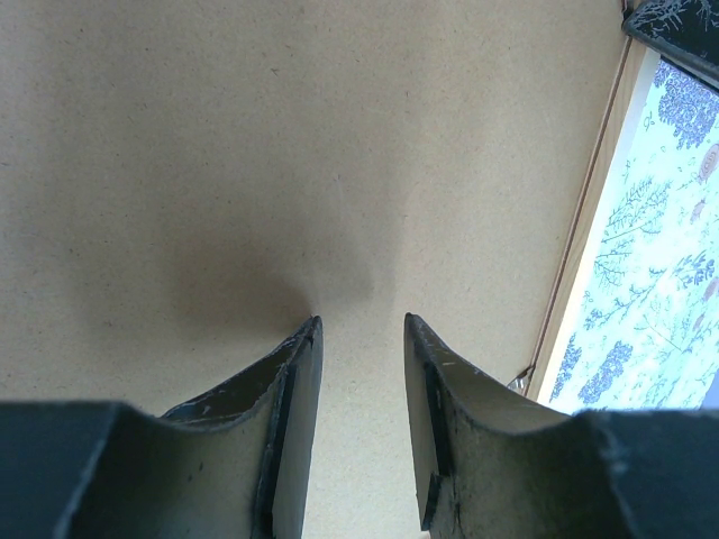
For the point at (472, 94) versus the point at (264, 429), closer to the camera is the point at (264, 429).
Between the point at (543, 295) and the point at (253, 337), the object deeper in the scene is the point at (543, 295).
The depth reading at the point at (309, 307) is 159 mm.
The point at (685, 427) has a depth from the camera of 33 mm.
